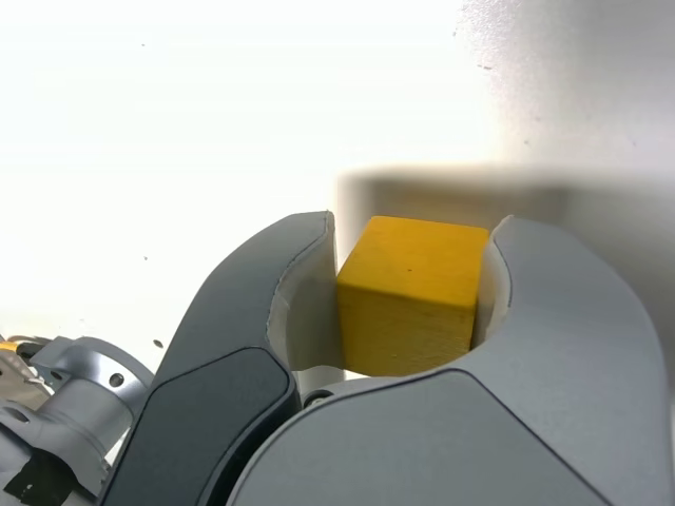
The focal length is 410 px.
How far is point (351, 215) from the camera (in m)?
0.175
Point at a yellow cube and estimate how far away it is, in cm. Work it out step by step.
Pixel: (408, 276)
Opposite edges: (338, 290), (475, 308)
Apparent size = √((475 − 338)² + (308 − 290)²) = 138 px
True size ≈ 3.6 cm
Distance = focal length × true size ÷ apparent size = 410 × 3.6 ÷ 138 = 10.7 cm
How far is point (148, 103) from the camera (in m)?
0.179
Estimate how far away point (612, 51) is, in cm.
11.1
